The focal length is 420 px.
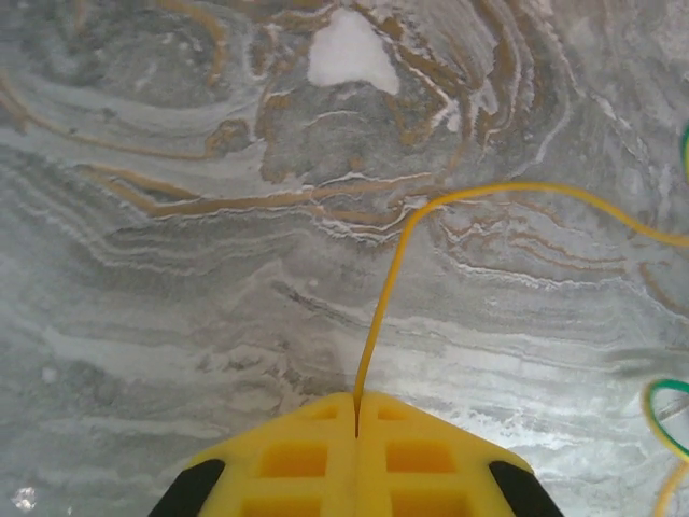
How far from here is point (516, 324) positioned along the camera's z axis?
0.370ft

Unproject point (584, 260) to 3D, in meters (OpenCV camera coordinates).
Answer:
(0.067, 0.000, 0.119)

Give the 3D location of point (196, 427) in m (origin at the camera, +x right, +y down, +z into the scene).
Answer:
(-0.032, 0.035, 0.087)

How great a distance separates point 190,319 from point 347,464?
44 millimetres

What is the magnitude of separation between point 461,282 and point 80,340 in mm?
84

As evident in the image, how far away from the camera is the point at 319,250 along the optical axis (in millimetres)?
94

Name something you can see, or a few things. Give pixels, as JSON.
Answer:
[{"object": "thin yellow wire", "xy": [390, 284]}]

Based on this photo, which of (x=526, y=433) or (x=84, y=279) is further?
(x=526, y=433)

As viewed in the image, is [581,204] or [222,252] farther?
[581,204]

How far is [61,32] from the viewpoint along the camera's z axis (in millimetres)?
76

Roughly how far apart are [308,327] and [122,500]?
0.050 meters

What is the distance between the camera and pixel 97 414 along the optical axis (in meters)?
0.081

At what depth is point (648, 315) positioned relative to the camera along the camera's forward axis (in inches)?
5.08

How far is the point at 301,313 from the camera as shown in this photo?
93 mm

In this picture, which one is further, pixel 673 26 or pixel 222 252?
pixel 673 26

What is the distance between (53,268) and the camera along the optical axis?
0.077 meters

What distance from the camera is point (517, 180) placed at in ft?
0.362

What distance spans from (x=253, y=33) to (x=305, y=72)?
13mm
